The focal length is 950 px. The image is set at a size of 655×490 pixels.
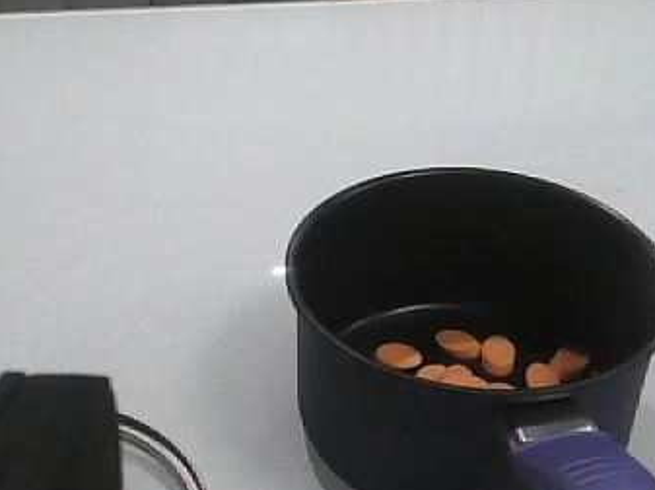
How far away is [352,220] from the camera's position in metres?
0.47

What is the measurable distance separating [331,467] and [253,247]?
18.1 cm

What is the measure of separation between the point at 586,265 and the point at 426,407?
0.14 meters

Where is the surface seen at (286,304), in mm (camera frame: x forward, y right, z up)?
(529, -22, -33)

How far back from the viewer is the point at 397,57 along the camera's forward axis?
2.674 feet

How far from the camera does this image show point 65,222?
1.957 feet

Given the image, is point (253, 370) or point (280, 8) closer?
point (253, 370)

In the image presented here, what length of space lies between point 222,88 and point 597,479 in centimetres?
52.2

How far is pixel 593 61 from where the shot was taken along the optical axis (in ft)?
2.67

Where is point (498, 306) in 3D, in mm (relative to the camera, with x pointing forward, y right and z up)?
(515, 93, -33)

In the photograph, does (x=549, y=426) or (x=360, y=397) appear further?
(x=360, y=397)

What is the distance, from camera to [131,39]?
83.1 centimetres

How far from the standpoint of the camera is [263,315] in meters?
0.52

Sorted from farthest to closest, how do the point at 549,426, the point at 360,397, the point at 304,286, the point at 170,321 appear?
the point at 170,321, the point at 304,286, the point at 360,397, the point at 549,426

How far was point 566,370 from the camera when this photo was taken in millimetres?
469

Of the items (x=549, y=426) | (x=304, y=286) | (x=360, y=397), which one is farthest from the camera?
(x=304, y=286)

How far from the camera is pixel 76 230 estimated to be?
0.59m

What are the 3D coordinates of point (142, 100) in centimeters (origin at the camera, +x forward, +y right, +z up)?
(73.6, -14.0, 11.0)

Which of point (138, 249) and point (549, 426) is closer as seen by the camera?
point (549, 426)

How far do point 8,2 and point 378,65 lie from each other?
588 mm

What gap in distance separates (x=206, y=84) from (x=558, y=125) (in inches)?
10.92

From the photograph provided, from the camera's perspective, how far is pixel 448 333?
503 mm

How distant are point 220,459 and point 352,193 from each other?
140 mm
